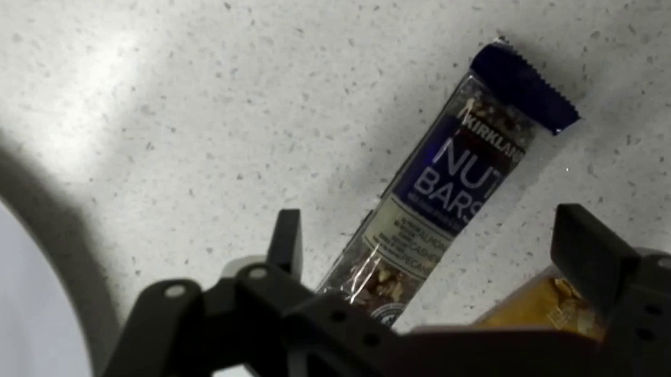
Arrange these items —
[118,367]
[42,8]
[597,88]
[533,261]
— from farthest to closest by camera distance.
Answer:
[533,261] → [597,88] → [42,8] → [118,367]

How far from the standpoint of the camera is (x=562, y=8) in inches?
7.36

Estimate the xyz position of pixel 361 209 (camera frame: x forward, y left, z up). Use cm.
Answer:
(20.7, -1.1, -0.9)

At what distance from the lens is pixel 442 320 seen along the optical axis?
0.738 feet

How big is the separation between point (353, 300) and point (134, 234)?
9.9cm

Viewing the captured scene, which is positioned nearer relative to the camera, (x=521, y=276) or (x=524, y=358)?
(x=524, y=358)

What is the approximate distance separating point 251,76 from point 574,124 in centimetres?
13.9

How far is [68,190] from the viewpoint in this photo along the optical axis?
19.7 cm

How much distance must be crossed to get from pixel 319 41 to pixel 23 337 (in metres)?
0.182

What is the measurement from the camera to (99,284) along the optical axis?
210mm

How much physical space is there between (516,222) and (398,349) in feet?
0.492

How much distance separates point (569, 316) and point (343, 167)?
0.115 meters

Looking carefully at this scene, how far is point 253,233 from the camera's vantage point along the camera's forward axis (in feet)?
0.680

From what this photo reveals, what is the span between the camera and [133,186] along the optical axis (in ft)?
0.650

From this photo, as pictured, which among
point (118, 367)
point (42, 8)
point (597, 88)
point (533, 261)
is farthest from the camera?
point (533, 261)

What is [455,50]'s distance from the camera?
18.9 centimetres

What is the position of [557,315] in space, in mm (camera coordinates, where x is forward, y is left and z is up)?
(200, -94, -54)

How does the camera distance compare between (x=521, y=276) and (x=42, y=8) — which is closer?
(x=42, y=8)

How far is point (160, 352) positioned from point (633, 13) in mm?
211

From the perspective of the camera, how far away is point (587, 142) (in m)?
0.203

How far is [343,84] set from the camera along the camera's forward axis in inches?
7.52

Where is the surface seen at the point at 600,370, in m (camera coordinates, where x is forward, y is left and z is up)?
(0.074, -0.042, -0.028)
